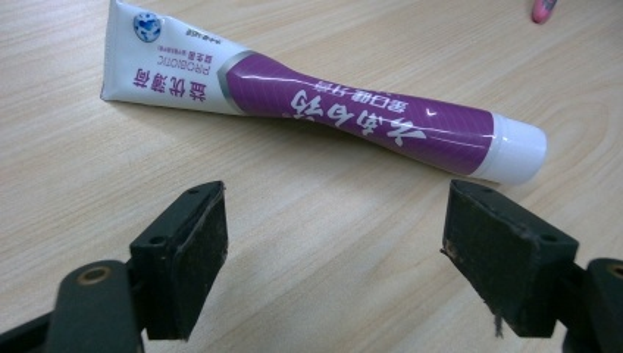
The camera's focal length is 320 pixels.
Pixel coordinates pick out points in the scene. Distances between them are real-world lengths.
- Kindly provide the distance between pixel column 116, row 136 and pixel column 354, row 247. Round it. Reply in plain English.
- ~12 centimetres
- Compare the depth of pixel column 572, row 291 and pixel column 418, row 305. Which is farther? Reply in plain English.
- The more distant is pixel column 418, row 305.
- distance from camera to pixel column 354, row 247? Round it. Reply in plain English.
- Approximately 13 centimetres.
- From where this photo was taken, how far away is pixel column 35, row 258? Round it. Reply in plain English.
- It's roughly 11 centimetres from the lens.
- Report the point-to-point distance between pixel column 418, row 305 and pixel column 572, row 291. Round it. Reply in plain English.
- ~6 centimetres
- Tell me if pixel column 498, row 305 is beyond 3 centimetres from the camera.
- yep
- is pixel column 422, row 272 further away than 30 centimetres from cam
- nope
